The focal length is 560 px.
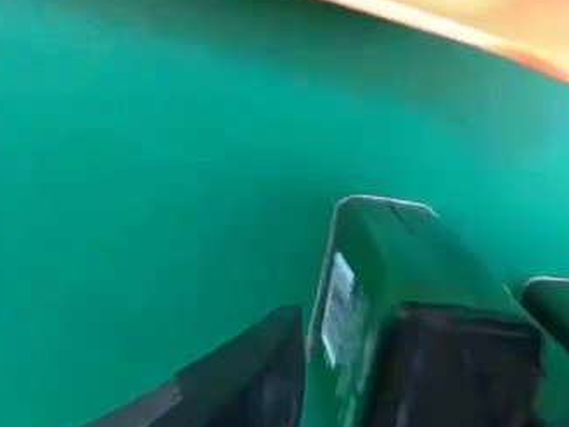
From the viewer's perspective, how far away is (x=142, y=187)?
164 mm

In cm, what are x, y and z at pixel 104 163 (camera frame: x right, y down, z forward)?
(-4.6, -1.3, 16.2)

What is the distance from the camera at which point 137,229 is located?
6.59 inches

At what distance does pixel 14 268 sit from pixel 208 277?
0.167ft

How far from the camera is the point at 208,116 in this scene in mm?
158

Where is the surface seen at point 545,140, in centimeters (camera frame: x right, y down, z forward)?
(8.0, -2.3, 16.3)

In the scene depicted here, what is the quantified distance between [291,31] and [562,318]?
0.111 m

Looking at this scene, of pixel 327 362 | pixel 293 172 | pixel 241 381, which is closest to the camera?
pixel 241 381

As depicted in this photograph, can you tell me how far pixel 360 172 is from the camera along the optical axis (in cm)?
16.4

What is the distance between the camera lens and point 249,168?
16.3cm

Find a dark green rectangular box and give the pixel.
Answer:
[400, 336]

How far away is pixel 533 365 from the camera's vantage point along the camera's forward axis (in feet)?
0.311

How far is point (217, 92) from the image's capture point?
15.7cm

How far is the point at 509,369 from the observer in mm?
95

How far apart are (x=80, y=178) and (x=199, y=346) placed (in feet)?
0.195

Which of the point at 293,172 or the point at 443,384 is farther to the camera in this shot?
the point at 293,172

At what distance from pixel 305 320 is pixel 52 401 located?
0.079 metres

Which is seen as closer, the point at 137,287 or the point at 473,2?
the point at 473,2
